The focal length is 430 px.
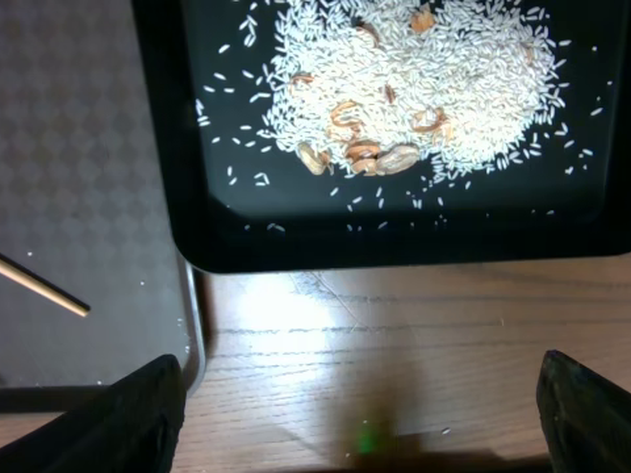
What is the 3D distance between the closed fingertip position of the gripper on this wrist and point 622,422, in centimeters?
5.2

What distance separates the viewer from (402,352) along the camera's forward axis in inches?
11.77

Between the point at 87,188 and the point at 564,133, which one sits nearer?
the point at 564,133

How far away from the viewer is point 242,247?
27.4cm

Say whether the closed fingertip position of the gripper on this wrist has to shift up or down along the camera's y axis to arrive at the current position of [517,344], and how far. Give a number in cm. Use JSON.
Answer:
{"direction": "down", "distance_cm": 4.3}

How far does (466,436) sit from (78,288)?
29.9cm

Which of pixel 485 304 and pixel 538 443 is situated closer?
pixel 485 304

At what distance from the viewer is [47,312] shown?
306 mm

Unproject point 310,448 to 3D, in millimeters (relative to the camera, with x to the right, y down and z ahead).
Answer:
(-3, 164, 330)

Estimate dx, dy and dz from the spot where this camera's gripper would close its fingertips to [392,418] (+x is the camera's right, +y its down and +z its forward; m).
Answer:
(0.050, 0.102, 0.222)

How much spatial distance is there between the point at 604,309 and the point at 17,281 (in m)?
0.399

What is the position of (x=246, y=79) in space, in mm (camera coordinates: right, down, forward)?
(-39, -91, 250)

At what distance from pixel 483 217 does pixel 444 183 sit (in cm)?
3.4

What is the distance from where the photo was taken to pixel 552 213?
0.852 ft

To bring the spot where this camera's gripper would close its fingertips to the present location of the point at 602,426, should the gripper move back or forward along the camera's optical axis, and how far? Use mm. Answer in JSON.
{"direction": "back", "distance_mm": 31}

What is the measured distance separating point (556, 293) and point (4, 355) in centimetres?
38.8

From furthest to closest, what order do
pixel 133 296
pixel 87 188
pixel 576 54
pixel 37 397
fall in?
1. pixel 37 397
2. pixel 133 296
3. pixel 87 188
4. pixel 576 54

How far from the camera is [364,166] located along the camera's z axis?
25.8cm

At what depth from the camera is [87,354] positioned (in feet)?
1.030

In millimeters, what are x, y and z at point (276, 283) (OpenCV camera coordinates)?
(-25, 31, 290)

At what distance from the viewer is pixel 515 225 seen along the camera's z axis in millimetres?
263

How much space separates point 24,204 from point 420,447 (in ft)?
1.061

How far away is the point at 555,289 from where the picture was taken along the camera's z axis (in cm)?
27.7

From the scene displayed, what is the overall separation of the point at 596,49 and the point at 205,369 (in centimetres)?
32.4

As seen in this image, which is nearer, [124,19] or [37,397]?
[124,19]

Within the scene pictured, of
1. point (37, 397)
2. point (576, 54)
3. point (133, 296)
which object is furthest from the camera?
point (37, 397)

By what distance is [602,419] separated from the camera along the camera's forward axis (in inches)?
2.51
